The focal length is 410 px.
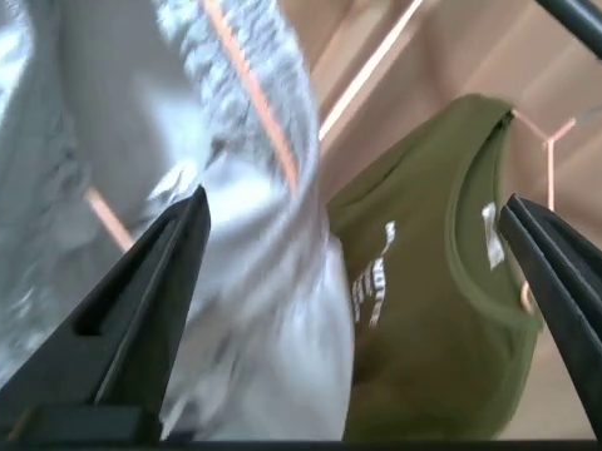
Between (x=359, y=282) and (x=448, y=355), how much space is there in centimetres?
18.8

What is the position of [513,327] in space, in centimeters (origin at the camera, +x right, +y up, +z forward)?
(14.7, -7.1, 27.2)

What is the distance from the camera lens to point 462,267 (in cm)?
34.6

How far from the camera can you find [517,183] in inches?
18.71

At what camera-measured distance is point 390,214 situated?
1.682 ft

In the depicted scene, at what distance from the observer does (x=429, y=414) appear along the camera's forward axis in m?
0.311

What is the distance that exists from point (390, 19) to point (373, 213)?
0.254m

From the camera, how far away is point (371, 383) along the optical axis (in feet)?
1.244

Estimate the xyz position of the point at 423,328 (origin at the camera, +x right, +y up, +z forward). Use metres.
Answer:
(0.107, -0.091, 0.350)

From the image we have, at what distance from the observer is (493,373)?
0.903 feet

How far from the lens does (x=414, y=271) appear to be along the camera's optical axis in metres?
0.405

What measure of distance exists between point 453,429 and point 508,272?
0.124 m

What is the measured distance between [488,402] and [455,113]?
32.7 centimetres

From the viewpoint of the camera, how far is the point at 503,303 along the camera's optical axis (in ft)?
0.955

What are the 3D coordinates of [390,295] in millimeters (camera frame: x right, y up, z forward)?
(94, -73, 421)

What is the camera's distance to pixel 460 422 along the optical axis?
0.933ft
